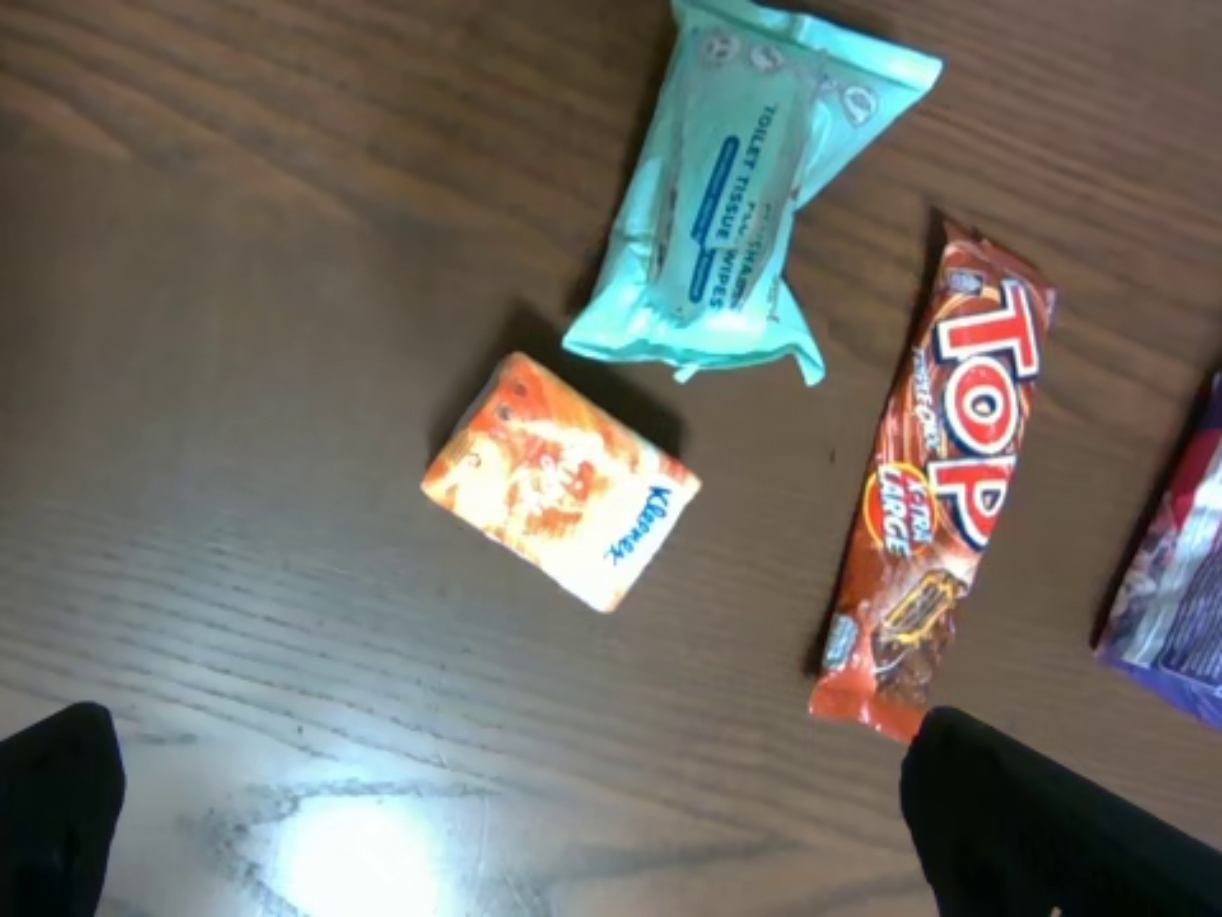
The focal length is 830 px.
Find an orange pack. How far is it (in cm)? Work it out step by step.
Pixel: (548, 475)
Opposite edges: (466, 418), (656, 550)
Apparent size = √((656 - 466)² + (550 - 418)²) = 231 px
Real size ≈ 7.3 cm
Distance = focal length × real size / apparent size = 830 × 7.3 / 231 = 26.2 cm
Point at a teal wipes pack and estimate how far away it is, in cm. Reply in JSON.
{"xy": [787, 90], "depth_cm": 24.0}
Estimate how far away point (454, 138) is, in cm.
27.3
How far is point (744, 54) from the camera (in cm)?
24.5
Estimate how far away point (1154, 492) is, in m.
0.316
